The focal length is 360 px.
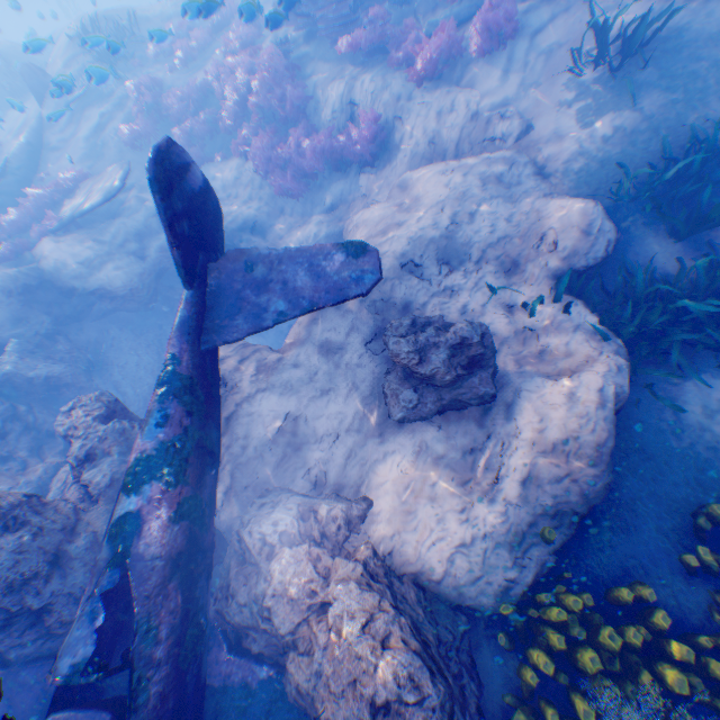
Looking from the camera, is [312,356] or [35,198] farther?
[35,198]

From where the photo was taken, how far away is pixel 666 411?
15.9 feet

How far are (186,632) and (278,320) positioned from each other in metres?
3.53

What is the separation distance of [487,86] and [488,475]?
29.1ft

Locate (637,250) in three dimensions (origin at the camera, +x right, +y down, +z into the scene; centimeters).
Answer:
(461, -182, 598)

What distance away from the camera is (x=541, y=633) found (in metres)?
3.65

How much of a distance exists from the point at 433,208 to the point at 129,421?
657 cm

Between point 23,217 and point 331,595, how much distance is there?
16.0 m

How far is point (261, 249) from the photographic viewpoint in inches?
207

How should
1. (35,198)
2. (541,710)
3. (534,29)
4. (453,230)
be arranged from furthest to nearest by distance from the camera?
1. (35,198)
2. (534,29)
3. (453,230)
4. (541,710)

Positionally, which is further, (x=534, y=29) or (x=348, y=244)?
(x=534, y=29)

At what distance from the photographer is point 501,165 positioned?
7.23 meters

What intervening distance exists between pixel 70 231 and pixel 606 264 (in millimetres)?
15545

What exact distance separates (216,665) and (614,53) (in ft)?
40.2

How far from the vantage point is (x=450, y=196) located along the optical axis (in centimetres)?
710

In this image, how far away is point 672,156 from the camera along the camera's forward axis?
6.28 metres

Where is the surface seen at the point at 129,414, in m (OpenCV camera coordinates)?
(-4.04, 0.96, 6.32)

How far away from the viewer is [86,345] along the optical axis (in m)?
11.6

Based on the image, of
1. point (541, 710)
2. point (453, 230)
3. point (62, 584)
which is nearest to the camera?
point (541, 710)

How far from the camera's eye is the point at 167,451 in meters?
3.97

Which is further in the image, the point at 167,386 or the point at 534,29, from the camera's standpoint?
the point at 534,29

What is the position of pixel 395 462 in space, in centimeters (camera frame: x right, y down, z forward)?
(46, 133, 464)

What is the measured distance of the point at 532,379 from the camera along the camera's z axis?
4.82 metres
